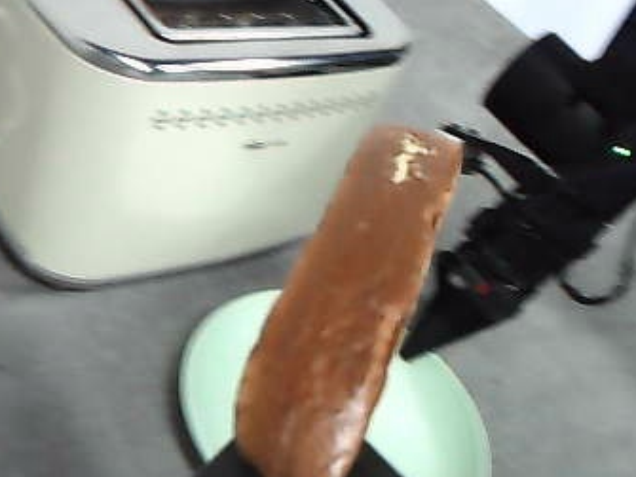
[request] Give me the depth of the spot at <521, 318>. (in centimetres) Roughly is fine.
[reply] About 70 centimeters.
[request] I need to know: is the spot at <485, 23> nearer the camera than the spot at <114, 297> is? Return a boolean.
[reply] False
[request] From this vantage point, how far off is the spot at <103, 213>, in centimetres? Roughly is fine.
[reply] About 50 centimeters.
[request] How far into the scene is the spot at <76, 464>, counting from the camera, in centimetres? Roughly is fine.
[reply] About 45 centimeters.
